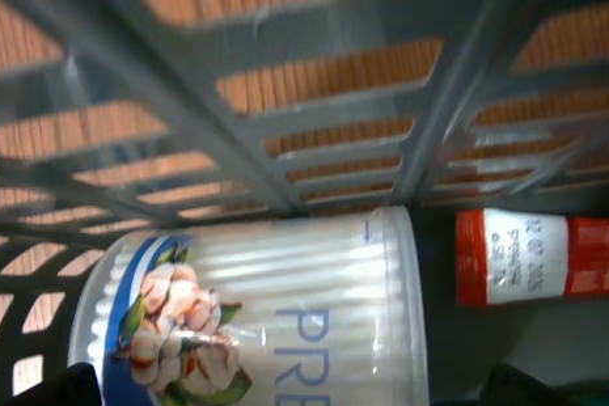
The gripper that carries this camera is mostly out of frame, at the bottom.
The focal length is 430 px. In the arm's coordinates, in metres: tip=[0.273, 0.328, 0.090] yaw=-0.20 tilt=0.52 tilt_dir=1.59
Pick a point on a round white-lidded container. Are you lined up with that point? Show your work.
Round white-lidded container: pixel (250, 334)
Going straight down, the gripper lands at: (285, 387)
Offset right in the image ≈ -0.007 m
Offset up in the image ≈ 0.012 m
Image right, in the arm's axes = (cos(yaw), sin(yaw)) = (cos(-0.20), sin(-0.20)) = (0.980, -0.199)
Image up, in the arm's axes = (-sin(yaw), cos(yaw)) = (0.199, 0.980)
Move = offset right × image right + offset up × image up = -0.007 × (0.980, -0.199) + 0.012 × (0.199, 0.980) = (-0.004, 0.013) m
New position = tip + move = (0.273, 0.328) + (-0.004, 0.013) = (0.269, 0.341) m
Distance to move = √((-0.004)² + 0.013²) = 0.014 m
Lined up (within 0.02 m)? 0.014 < 0.02, so yes
